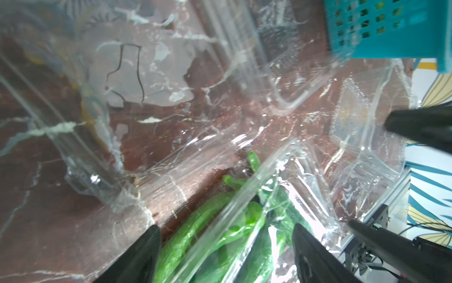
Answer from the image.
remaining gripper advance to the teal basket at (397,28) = 12 cm
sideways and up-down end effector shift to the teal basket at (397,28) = right 17 cm, up 11 cm
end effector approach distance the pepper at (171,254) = 2 cm
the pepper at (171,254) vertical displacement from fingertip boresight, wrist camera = down 6 cm
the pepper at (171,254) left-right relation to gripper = left
